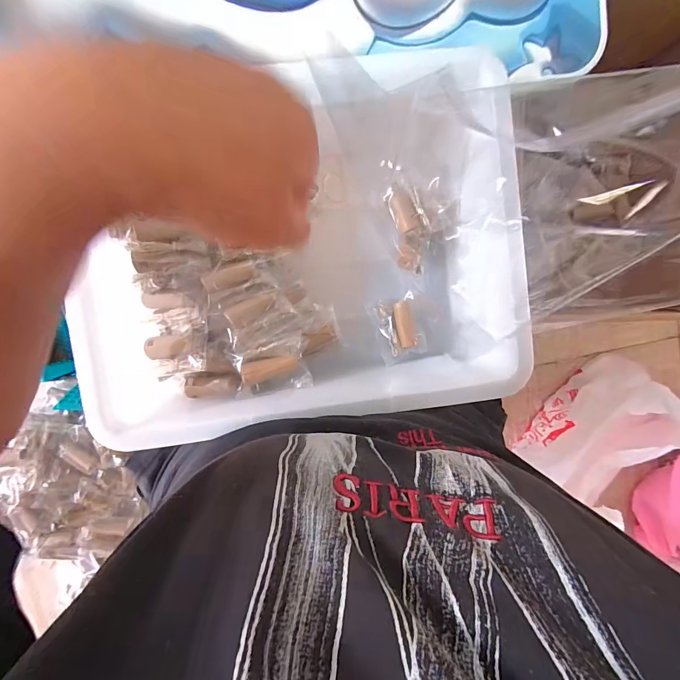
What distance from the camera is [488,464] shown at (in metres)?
0.228

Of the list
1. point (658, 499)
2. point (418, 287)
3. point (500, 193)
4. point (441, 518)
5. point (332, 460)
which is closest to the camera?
point (441, 518)

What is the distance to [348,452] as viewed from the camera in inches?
8.60

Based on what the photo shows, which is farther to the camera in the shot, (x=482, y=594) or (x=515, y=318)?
(x=515, y=318)

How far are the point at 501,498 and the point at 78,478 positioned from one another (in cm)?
64.4

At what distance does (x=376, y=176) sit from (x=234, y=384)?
0.250 meters

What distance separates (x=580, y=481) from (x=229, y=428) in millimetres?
894

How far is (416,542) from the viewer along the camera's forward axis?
0.172 m

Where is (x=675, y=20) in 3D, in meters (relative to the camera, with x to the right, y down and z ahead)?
(0.449, -0.427, 0.488)

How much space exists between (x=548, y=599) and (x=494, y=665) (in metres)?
0.041

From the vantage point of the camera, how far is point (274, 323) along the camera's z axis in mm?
352

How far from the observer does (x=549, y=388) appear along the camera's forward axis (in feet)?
3.003

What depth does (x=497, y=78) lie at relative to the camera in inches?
11.72

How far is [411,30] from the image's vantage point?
0.317m

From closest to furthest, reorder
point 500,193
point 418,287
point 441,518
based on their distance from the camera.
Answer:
point 441,518, point 500,193, point 418,287

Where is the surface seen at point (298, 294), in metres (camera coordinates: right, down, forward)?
(-0.043, -0.046, 0.375)

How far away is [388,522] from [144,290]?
0.972ft

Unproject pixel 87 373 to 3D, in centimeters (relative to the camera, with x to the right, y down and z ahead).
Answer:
(-20.0, 2.7, 28.9)

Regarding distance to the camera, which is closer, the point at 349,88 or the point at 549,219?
the point at 349,88

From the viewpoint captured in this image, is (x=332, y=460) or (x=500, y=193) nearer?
(x=332, y=460)

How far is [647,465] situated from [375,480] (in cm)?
105.3

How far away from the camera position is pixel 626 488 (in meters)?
0.919

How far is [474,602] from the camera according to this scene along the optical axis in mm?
151
